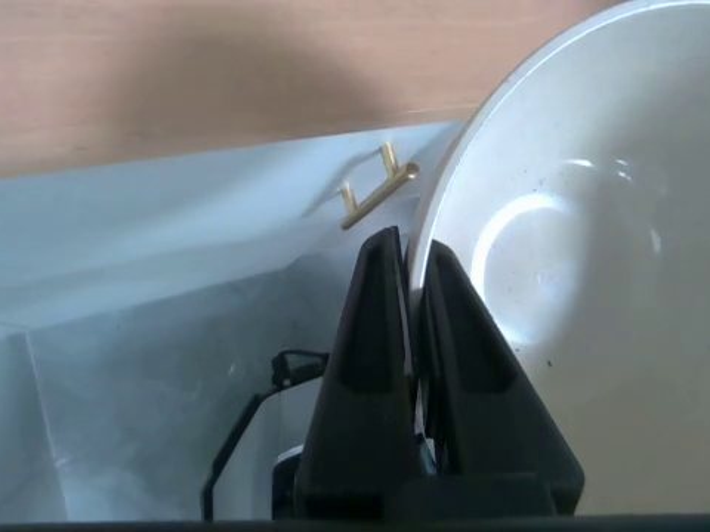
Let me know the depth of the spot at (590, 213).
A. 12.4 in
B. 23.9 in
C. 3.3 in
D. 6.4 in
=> D
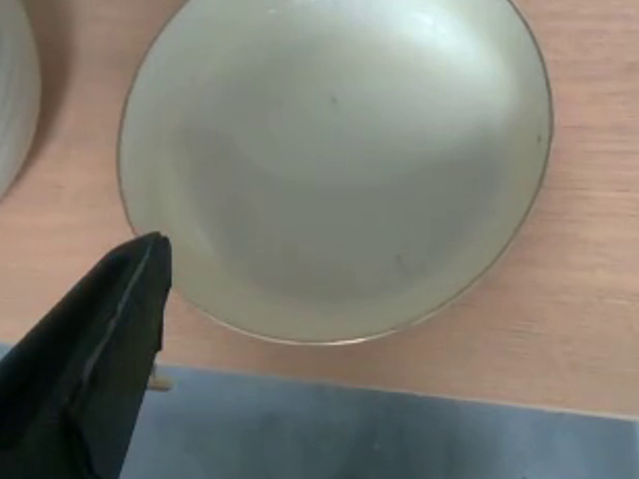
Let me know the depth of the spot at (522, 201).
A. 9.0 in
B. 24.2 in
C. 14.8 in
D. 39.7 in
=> A
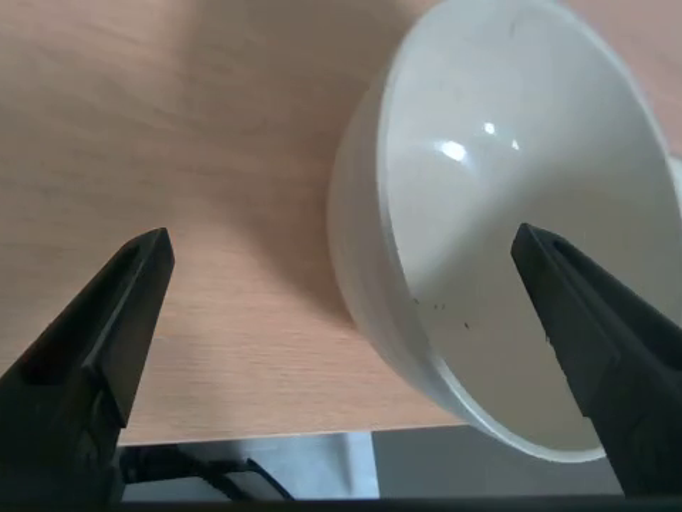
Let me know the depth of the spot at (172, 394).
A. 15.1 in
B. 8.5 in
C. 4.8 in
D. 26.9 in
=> C
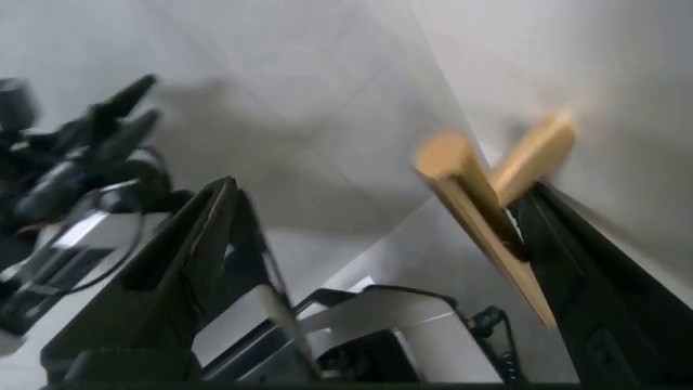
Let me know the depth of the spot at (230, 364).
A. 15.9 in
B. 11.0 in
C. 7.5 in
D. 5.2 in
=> A
